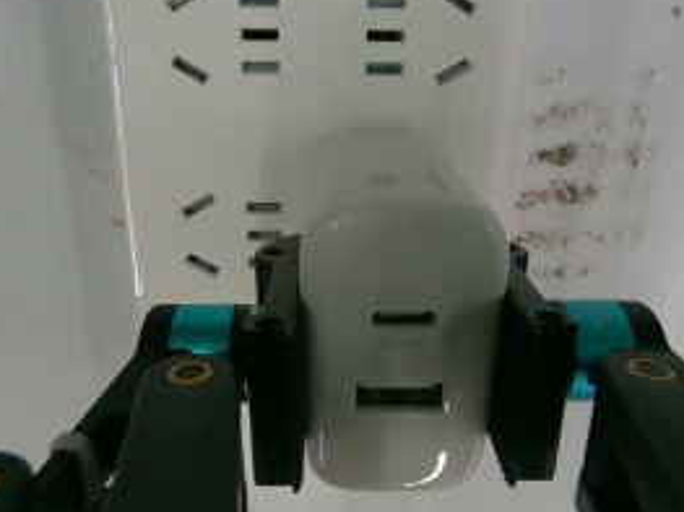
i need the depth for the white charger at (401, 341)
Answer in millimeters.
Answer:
85
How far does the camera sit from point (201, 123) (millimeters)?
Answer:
117
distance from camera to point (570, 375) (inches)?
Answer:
3.1
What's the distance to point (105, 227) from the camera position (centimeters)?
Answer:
15.2
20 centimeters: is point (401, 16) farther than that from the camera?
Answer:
No.
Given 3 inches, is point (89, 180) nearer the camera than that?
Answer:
No.
